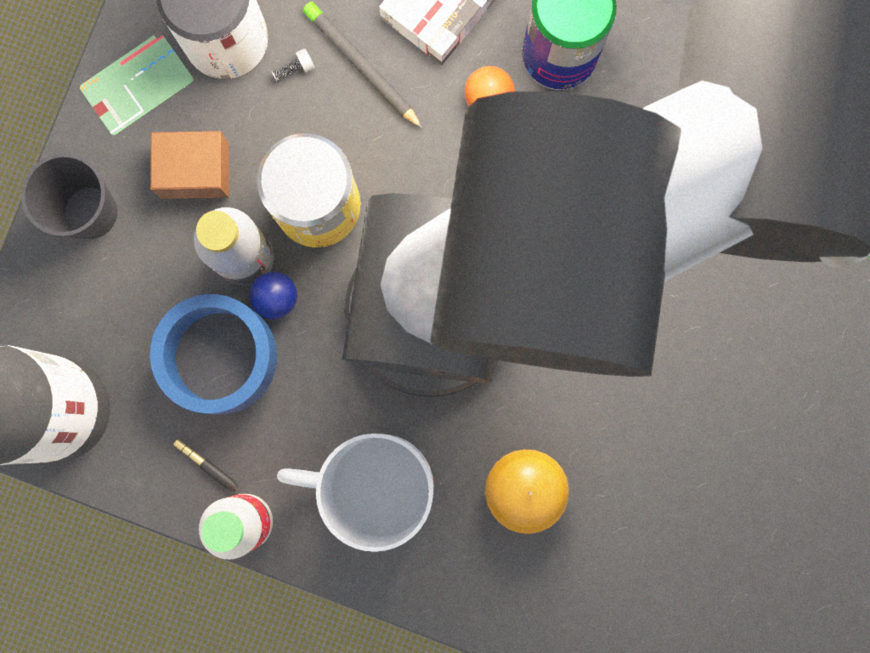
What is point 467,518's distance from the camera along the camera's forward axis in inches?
40.55

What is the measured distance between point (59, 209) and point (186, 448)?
0.231 m

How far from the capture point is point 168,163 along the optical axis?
101.6cm

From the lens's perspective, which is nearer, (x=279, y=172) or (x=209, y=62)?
(x=279, y=172)

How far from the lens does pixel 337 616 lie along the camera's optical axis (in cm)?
163.2

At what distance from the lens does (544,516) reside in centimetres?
97.4

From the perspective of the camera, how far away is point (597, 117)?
0.553m

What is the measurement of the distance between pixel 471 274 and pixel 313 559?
526mm

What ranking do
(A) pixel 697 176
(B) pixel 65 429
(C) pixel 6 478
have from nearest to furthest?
(A) pixel 697 176 < (B) pixel 65 429 < (C) pixel 6 478

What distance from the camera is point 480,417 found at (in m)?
1.038

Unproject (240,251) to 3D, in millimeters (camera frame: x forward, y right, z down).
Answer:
(941, -150, -58)

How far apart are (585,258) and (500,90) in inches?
19.85

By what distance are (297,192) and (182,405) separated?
0.200 meters

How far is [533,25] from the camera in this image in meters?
0.955

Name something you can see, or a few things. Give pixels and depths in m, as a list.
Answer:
- ball [273, 295]: 1.008 m
- bolt [300, 62]: 1.052 m

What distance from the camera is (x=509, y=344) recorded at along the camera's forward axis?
0.546m

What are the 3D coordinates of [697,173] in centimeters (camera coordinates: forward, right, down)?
(58.0, 12.5, -7.3)

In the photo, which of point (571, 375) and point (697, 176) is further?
point (571, 375)
